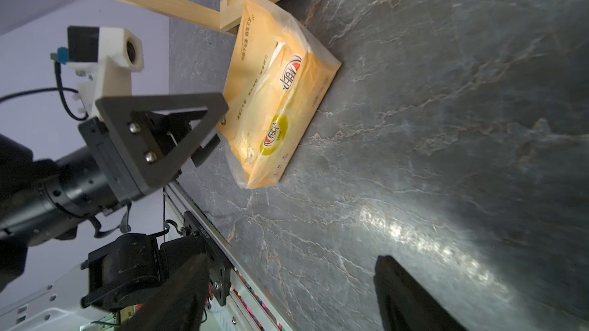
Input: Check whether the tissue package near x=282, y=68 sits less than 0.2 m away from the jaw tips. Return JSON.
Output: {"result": true}
